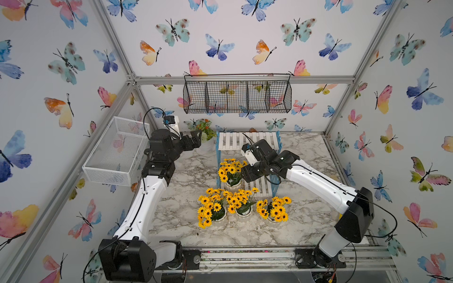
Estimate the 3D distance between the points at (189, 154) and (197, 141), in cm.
47.6
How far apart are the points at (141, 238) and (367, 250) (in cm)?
91.8
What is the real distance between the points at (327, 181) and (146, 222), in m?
0.485
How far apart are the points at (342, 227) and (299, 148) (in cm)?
72.9
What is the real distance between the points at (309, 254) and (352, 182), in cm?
50.6
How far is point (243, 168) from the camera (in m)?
0.717
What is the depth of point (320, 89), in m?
1.023
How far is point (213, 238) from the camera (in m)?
0.812
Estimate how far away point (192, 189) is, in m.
0.968
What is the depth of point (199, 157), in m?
1.105
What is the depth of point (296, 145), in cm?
116.8
